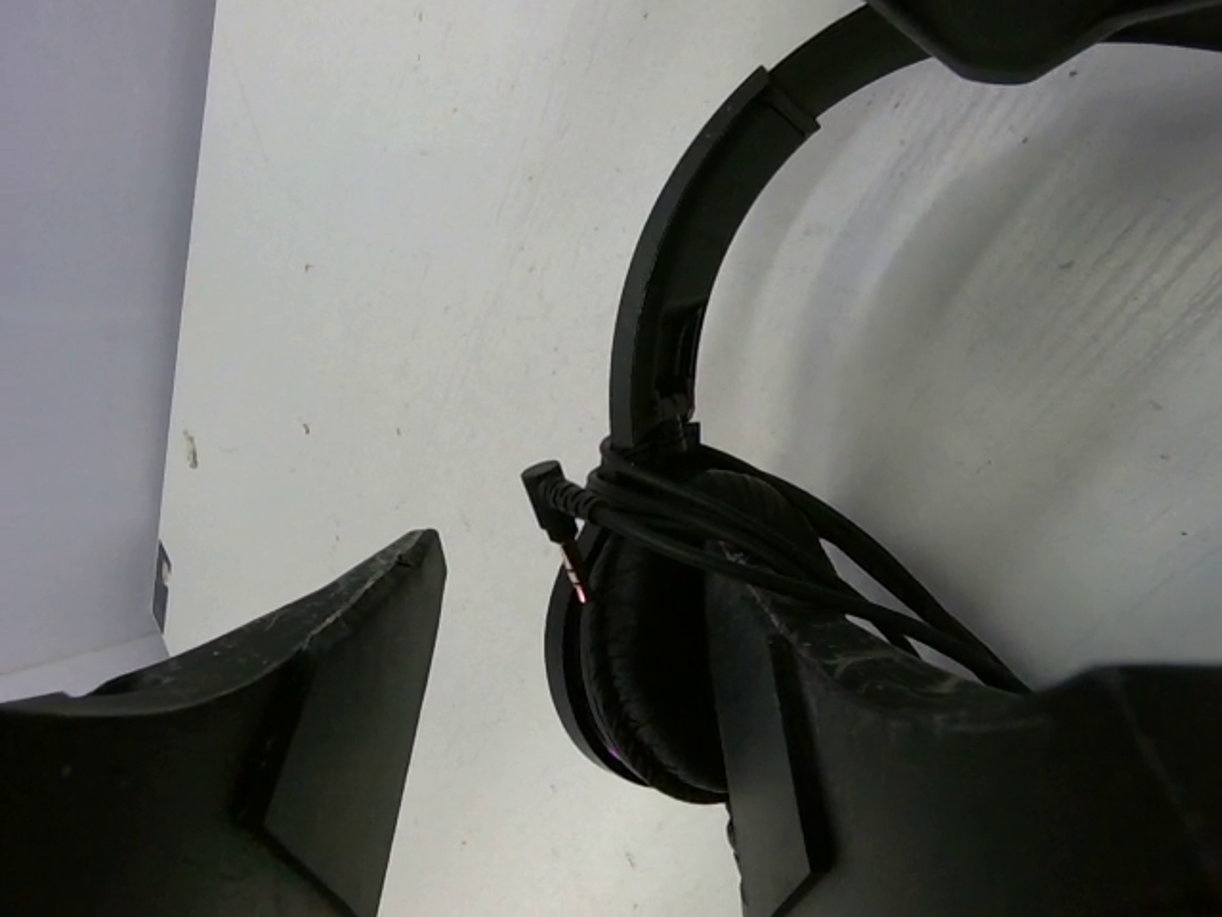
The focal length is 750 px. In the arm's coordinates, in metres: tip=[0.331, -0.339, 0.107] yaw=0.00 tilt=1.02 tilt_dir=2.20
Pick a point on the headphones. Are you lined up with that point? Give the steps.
Headphones: at (676, 514)
Spot straight below the gripper: (619, 538)
Gap right in the picture ≈ 0.014 m
Gap up in the picture ≈ 0.007 m
Picture right, in the arm's axes = (cos(yaw), sin(yaw)) = (cos(0.00), sin(0.00)) = (1.000, 0.000)
Picture up, in the arm's axes = (-sin(yaw), cos(yaw)) = (0.000, 1.000)
Move = gap right * picture right + gap up * picture up = 0.014 * (1.000, 0.000) + 0.007 * (0.000, 1.000) = (0.014, 0.007) m
Target = tip + move = (0.331, -0.339) + (0.014, 0.007) = (0.345, -0.332) m
Distance to move = sqrt(0.014^2 + 0.007^2) = 0.016 m
Lined up (within 0.02 m)? 0.016 < 0.02, so yes
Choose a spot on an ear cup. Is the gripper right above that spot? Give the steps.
Ear cup: at (646, 677)
Spot straight below the gripper: (619, 538)
Gap right in the picture ≈ 0.009 m
Gap up in the picture ≈ -0.028 m
Picture right, in the arm's axes = (cos(yaw), sin(yaw)) = (cos(0.00), sin(0.00)) = (1.000, 0.000)
Picture up, in the arm's axes = (-sin(yaw), cos(yaw)) = (0.000, 1.000)
Move = gap right * picture right + gap up * picture up = 0.009 * (1.000, 0.000) + (-0.028) * (0.000, 1.000) = (0.009, -0.028) m
Target = tip + move = (0.331, -0.339) + (0.009, -0.028) = (0.340, -0.367) m
Distance to move = sqrt(0.009^2 + (-0.028)^2) = 0.029 m
Lined up (within 0.02 m)? 0.029 >= 0.02, so no
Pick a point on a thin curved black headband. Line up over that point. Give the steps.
Thin curved black headband: at (745, 144)
Spot straight below the gripper: (619, 538)
Gap right in the picture ≈ 0.024 m
Gap up in the picture ≈ 0.078 m
Picture right, in the arm's axes = (cos(yaw), sin(yaw)) = (cos(0.00), sin(0.00)) = (1.000, 0.000)
Picture up, in the arm's axes = (-sin(yaw), cos(yaw)) = (0.000, 1.000)
Move = gap right * picture right + gap up * picture up = 0.024 * (1.000, 0.000) + 0.078 * (0.000, 1.000) = (0.024, 0.078) m
Target = tip + move = (0.331, -0.339) + (0.024, 0.078) = (0.355, -0.261) m
Distance to move = sqrt(0.024^2 + 0.078^2) = 0.082 m
Lined up before the move (within 0.02 m)? 0.082 >= 0.02, so no
